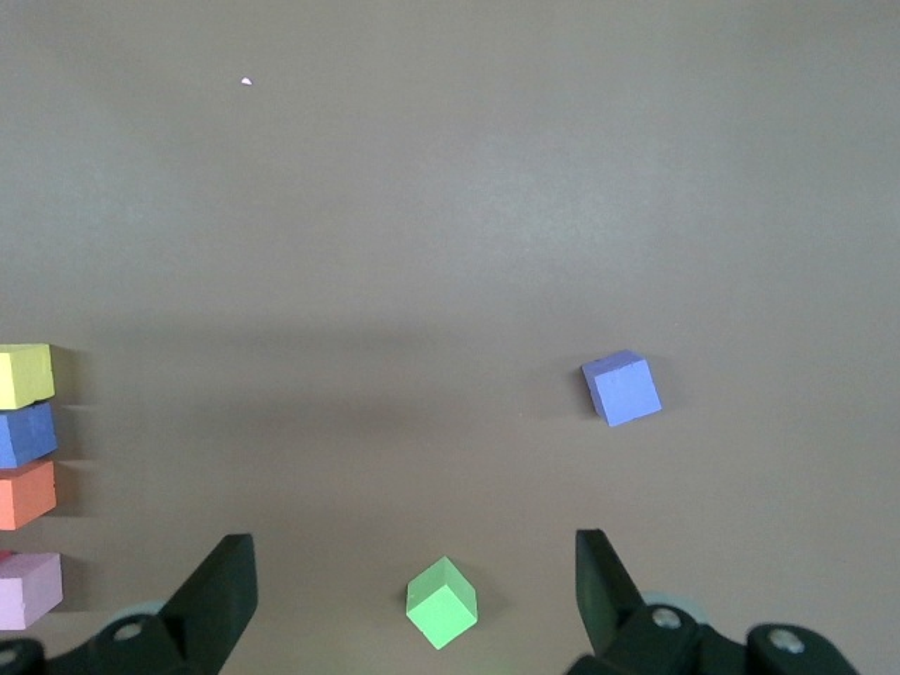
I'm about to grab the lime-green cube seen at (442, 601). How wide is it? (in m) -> 0.077 m
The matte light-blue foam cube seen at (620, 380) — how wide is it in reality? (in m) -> 0.064 m
